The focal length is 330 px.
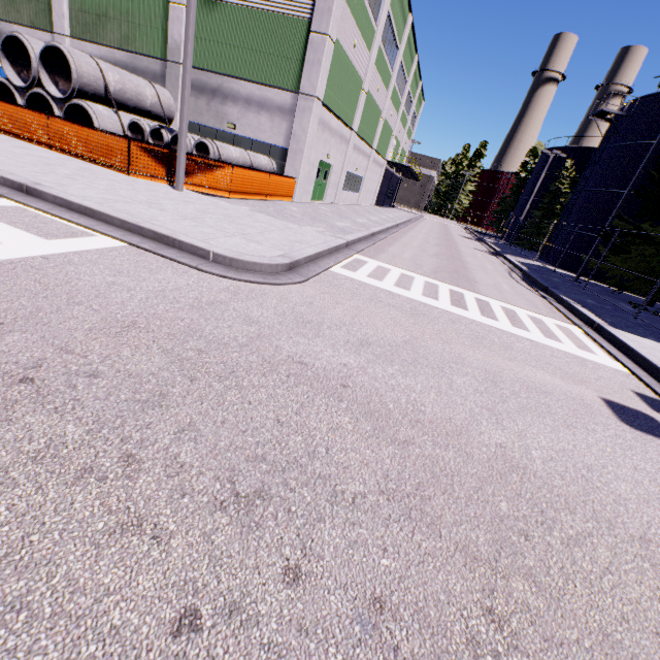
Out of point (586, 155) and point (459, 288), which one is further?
point (586, 155)

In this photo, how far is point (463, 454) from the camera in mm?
3016

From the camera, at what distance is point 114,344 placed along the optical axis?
3123mm

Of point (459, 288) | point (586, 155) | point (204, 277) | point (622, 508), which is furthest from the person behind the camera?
point (586, 155)

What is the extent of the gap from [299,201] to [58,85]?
1155 centimetres

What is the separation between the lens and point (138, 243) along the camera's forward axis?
5652 mm

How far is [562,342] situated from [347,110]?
68.5ft

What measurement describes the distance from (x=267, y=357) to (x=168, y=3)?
2344 centimetres

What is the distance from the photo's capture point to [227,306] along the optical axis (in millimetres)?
4504

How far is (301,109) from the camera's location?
16875 millimetres

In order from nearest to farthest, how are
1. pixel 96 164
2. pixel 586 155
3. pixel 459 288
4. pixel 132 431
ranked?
pixel 132 431 → pixel 459 288 → pixel 96 164 → pixel 586 155

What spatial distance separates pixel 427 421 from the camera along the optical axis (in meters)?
3.33

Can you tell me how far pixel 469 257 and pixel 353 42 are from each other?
1392 cm

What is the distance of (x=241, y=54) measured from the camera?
1703 centimetres

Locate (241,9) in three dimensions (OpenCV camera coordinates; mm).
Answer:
(-4375, -15889, 16375)

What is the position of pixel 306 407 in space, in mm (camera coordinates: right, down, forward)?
(-213, 714, 3027)

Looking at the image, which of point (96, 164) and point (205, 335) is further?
point (96, 164)

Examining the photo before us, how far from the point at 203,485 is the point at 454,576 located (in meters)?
1.63

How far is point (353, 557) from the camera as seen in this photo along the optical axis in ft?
6.32

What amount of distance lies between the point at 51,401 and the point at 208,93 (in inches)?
841

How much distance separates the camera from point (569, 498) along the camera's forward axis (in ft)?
9.36

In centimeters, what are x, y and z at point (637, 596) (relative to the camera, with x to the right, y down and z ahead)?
(203, 176, 218)

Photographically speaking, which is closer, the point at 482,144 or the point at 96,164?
the point at 96,164
